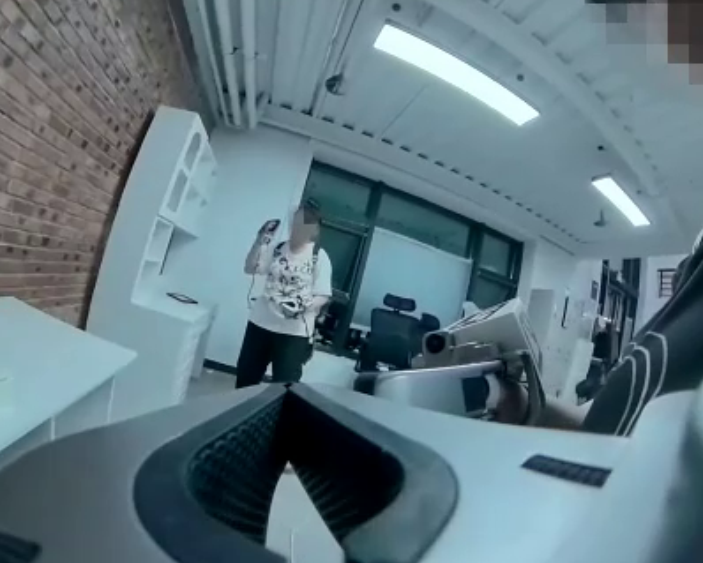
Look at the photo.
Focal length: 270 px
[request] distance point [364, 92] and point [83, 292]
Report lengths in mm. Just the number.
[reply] 2683
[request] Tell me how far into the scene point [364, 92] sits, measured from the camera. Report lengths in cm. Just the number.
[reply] 212.4
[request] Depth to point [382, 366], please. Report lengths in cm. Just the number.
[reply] 276.1
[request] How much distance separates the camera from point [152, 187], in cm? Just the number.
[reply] 112.5
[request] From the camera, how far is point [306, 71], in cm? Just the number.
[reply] 194.1
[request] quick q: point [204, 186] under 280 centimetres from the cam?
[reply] Yes.
